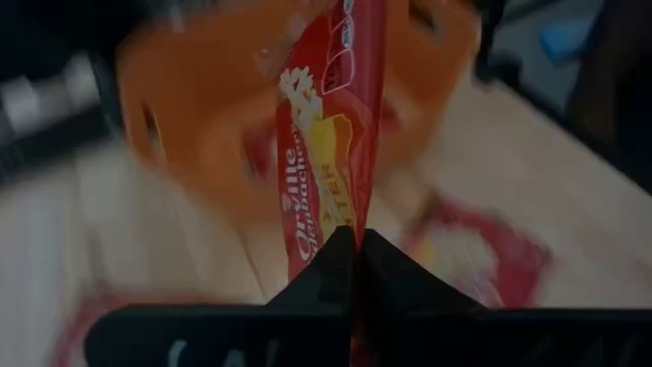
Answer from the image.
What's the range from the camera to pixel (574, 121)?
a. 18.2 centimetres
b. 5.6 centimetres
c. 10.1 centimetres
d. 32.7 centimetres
d
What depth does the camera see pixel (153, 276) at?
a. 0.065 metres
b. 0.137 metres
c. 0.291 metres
c
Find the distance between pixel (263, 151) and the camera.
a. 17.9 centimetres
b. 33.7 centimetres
b
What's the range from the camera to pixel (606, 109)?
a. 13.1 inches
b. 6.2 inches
a
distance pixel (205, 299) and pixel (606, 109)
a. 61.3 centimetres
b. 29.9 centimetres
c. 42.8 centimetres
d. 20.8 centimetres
c
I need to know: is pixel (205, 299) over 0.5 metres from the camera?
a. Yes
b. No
b
